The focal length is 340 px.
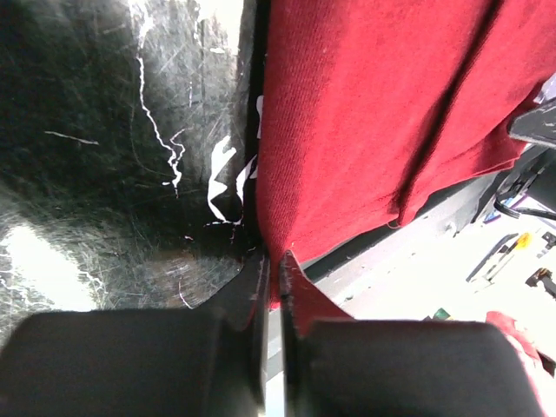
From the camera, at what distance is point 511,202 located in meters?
0.38

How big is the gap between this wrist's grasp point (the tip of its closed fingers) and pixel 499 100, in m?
0.15

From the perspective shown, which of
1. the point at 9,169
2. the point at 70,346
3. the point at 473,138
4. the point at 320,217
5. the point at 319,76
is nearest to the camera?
the point at 70,346

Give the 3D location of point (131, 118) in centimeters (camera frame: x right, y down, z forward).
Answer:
(-3.4, -2.2, 7.8)

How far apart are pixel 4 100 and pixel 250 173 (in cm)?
6.7

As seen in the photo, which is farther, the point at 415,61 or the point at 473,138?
the point at 473,138

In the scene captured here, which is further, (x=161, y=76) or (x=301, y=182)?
(x=301, y=182)

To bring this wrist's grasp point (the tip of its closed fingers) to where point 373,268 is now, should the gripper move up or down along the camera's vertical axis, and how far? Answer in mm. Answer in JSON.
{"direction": "down", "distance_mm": 26}

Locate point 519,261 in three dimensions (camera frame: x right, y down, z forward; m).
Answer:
(0.894, 0.183, 1.245)

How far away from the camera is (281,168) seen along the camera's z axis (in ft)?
0.35

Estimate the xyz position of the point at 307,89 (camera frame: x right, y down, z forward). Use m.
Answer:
(0.007, -0.033, 0.091)

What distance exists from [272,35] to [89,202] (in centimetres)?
6.2

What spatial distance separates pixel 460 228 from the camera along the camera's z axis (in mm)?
355

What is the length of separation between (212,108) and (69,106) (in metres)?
0.03

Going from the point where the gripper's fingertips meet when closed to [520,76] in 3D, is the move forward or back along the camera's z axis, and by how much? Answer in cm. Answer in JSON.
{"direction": "forward", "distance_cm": 3.6}

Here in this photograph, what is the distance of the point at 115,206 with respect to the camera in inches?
3.56

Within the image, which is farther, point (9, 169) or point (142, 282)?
point (142, 282)

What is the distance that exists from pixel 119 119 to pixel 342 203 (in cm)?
10.2

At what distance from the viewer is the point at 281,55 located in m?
0.08

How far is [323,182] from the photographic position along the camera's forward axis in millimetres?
129

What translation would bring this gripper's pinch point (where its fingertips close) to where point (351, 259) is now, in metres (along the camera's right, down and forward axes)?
(0.050, 0.013, 0.078)

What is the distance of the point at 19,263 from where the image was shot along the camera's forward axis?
0.08 metres

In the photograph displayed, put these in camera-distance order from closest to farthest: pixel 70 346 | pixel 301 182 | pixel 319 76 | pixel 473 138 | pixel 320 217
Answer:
pixel 70 346
pixel 319 76
pixel 301 182
pixel 320 217
pixel 473 138

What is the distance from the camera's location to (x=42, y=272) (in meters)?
0.09

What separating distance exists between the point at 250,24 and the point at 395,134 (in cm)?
8.4

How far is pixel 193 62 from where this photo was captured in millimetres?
78
